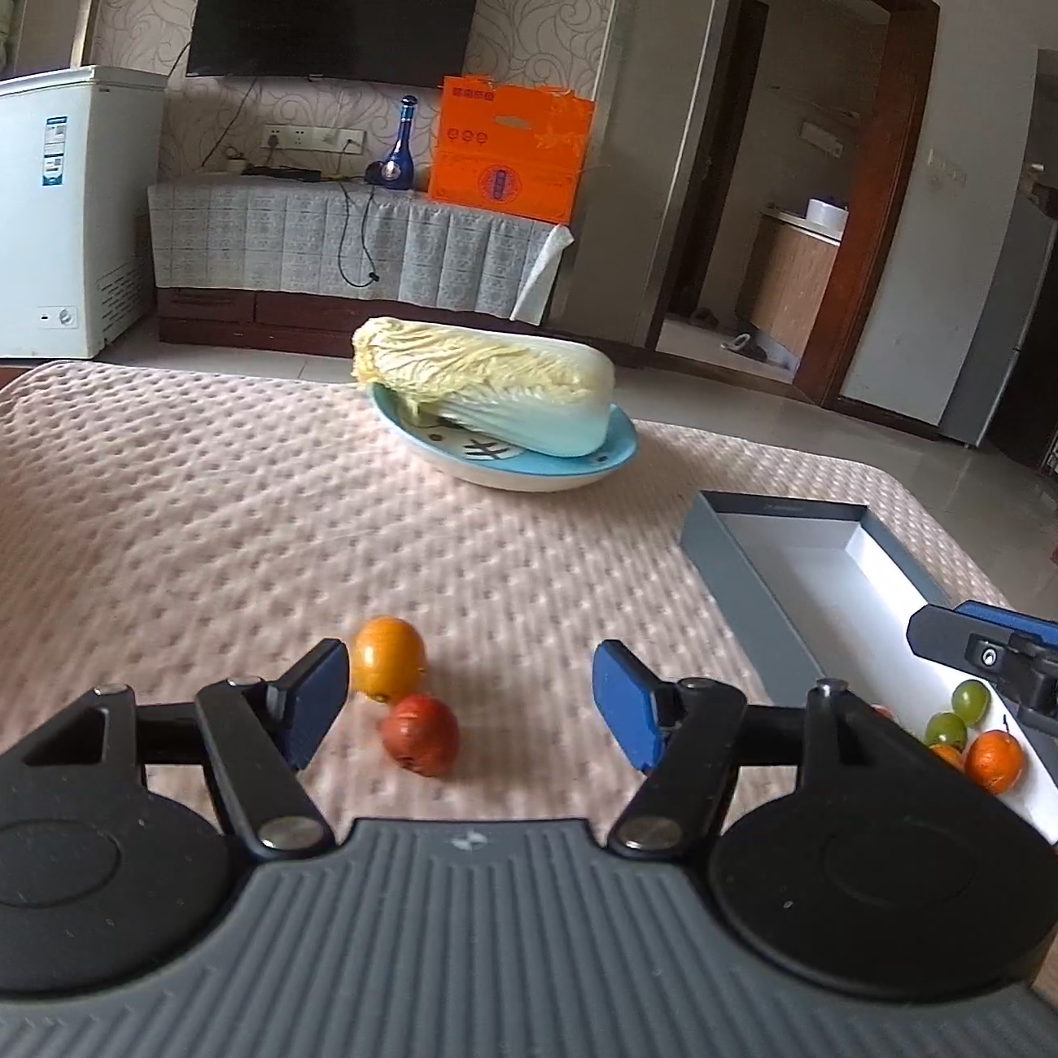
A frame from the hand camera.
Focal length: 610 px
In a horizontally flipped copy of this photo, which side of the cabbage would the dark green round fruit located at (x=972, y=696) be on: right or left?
Left.
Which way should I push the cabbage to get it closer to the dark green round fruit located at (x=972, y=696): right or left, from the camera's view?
Right.
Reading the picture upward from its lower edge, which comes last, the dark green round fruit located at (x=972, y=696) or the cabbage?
The cabbage.
